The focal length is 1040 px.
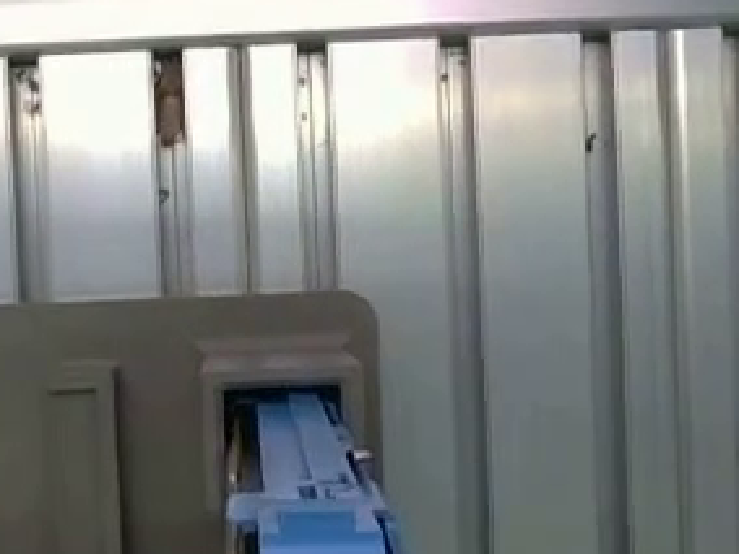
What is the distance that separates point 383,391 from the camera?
0.29 m

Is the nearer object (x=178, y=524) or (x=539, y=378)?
(x=178, y=524)

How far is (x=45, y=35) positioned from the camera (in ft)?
0.90

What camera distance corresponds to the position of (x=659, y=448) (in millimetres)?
303

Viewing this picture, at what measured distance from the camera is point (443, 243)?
29.2 cm

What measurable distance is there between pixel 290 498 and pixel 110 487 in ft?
0.40

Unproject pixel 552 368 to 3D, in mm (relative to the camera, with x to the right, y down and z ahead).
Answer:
(50, 25, 298)

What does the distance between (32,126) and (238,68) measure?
6.0cm

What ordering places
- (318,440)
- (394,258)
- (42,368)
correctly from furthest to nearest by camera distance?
(394,258) > (42,368) > (318,440)

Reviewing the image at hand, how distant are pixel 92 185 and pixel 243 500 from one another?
0.467 feet

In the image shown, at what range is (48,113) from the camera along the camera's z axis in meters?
0.28

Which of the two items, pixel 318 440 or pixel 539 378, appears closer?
pixel 318 440

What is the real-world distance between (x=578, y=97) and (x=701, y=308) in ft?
0.23

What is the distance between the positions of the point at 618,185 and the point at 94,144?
5.73 inches

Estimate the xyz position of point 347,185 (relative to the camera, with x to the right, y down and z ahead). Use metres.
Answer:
(-0.007, -0.025, 0.287)

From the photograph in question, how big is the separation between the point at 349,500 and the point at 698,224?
179 mm

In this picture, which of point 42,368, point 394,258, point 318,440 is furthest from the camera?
point 394,258

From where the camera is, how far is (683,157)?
0.30m

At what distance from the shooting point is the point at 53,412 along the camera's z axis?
10.40 inches

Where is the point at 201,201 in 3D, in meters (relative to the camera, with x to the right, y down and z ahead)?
(-0.047, -0.021, 0.282)

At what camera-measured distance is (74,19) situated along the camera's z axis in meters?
0.28

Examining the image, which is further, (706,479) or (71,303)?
(706,479)

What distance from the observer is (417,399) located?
29.3 centimetres
